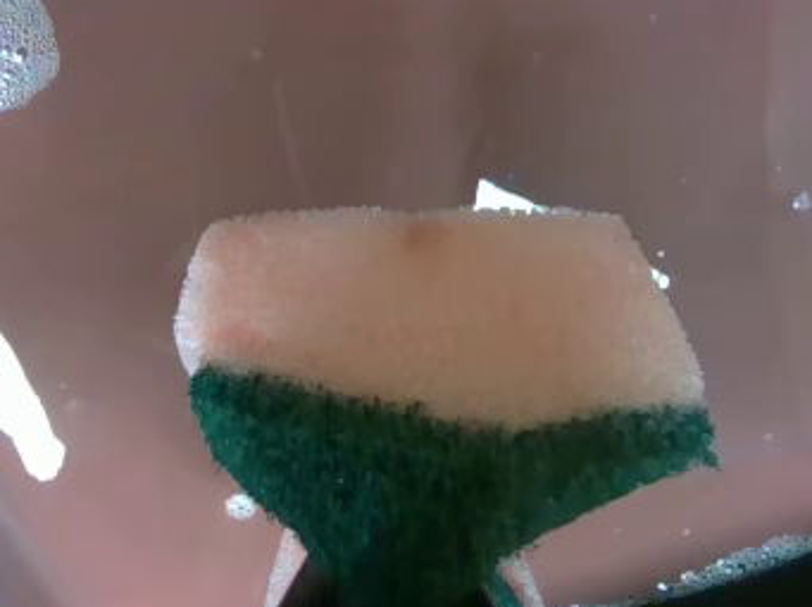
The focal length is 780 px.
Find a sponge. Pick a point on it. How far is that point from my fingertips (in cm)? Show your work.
Where the fingertips would meet: pixel (377, 567), depth ≈ 9.5 cm
Sponge: pixel (446, 382), depth ≈ 7.5 cm
Ahead = object depth − fingertip depth = 7.5 − 9.5 = -2.0 cm
Right of the fingertips ≈ 0.7 cm
Down from the fingertips ≈ -2.5 cm
Total distance = √(ahead² + right² + down²) = √((-2.0)² + 0.7² + (-2.5)²) = 3.3 cm
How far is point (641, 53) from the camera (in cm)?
12.9
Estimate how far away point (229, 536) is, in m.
0.165
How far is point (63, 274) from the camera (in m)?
0.140
